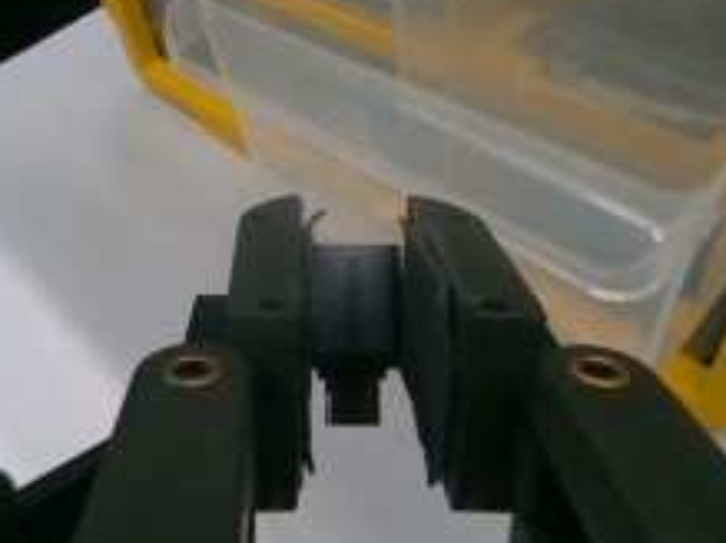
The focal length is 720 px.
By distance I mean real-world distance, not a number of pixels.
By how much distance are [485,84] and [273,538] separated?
18.2 centimetres

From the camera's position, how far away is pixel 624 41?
17.8 centimetres

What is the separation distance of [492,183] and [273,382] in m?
0.046

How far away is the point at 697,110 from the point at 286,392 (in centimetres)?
14.7

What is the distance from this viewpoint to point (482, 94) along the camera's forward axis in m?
0.222

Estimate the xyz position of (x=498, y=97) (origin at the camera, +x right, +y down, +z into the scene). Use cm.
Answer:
(4.0, -5.2, 21.9)

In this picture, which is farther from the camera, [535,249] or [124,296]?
[124,296]

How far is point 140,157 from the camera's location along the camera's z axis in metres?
0.428

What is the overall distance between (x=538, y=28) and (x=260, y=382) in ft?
0.480

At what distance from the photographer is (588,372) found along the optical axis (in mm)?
77

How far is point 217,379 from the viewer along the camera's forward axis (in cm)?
7.1

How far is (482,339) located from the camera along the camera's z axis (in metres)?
0.078

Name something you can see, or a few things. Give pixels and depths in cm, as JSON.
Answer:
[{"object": "small black block", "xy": [359, 326], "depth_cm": 9.7}]

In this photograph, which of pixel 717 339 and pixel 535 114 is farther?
pixel 717 339

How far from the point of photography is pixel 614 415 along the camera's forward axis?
6.8 cm

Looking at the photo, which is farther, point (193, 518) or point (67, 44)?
point (67, 44)

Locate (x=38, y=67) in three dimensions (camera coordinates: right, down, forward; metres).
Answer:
(-0.238, -0.150, 0.503)

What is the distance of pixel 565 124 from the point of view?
8.42 inches
